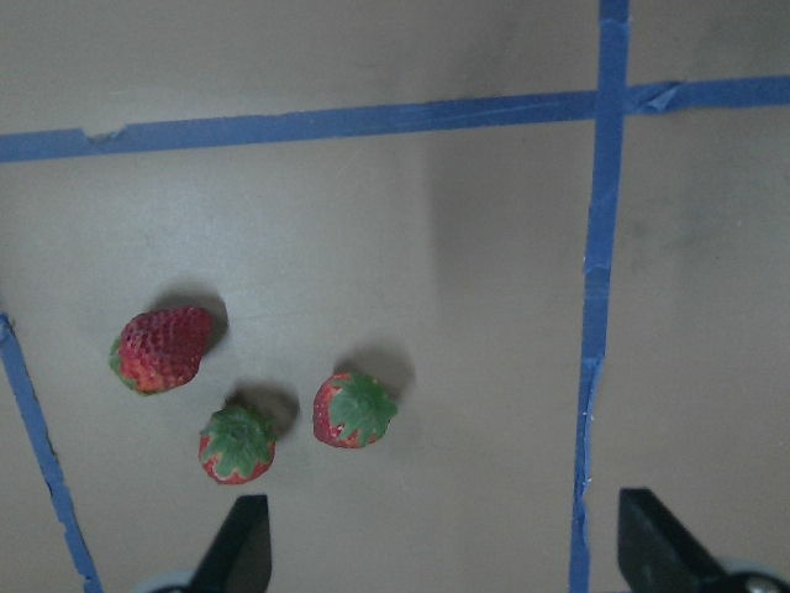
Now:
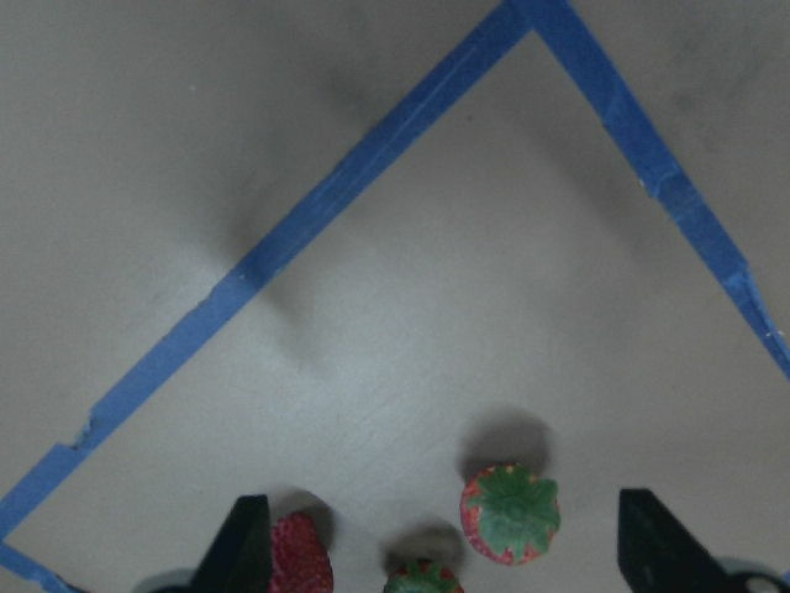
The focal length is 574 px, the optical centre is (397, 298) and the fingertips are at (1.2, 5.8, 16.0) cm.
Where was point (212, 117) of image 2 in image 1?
[381, 12]
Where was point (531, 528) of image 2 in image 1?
[367, 421]
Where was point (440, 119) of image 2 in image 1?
[507, 126]
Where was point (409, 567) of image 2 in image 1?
[249, 407]
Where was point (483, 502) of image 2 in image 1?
[346, 385]
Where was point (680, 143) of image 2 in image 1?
[620, 252]
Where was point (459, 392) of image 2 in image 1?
[379, 309]
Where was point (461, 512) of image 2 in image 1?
[320, 388]
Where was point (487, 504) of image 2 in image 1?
[348, 388]
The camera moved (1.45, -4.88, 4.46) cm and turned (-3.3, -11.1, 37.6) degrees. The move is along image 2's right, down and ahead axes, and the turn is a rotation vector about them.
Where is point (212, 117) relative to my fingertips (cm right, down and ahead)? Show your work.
In image 1: (381, 12)
Lens distortion: small
Without the rotation = (381, 12) rotated by (3.3, 11.1, -37.6) degrees = (301, 13)
Disparity in y = 13 - 117 = -104 px
Pixels from centre = 13 - 298 = -285 px
Depth = (focal length * move down - pixels from centre * move ahead) / disparity = (574 * (-4.88) - (-285) * 4.46) / (-104) = (-2801.12 - (-1271.1)) / (-104) = -1530.02 / (-104) = 14.7 cm
Right of the camera = (x - centre x) * depth / focal length = (212 - 397) * 14.7 / 574 = -4.7 cm
Down from the camera = (y - centre y) * depth / focal length = (117 - 298) * 14.7 / 574 = -4.6 cm
From the fingertips = (right, down, depth) - fingertips = (-4.7, -4.6, 14.7) - (1.2, 5.8, 16.0) = (-5.9, -10.4, -1.3) cm
Would the fingertips close on that exact spot? no
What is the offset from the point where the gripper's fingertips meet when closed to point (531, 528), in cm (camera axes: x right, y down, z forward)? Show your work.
In image 1: (367, 421)
Lens distortion: small
Without the rotation = (367, 421) rotated by (3.3, 11.1, -37.6) degrees = (543, 348)
Disparity in y = 348 - 528 = -180 px
Pixels from centre = 348 - 298 = 50 px
Depth = (focal length * move down - pixels from centre * move ahead) / disparity = (574 * (-4.88) - 50 * 4.46) / (-180) = (-2801.12 - 223) / (-180) = -3024.12 / (-180) = 16.8 cm
Right of the camera = (x - centre x) * depth / focal length = (531 - 397) * 16.8 / 574 = 3.9 cm
Down from the camera = (y - centre y) * depth / focal length = (528 - 298) * 16.8 / 574 = 6.7 cm
From the fingertips = (right, down, depth) - fingertips = (3.9, 6.7, 16.8) - (1.2, 5.8, 16.0) = (2.7, 0.9, 0.8) cm
Would the fingertips close on that exact spot? maybe
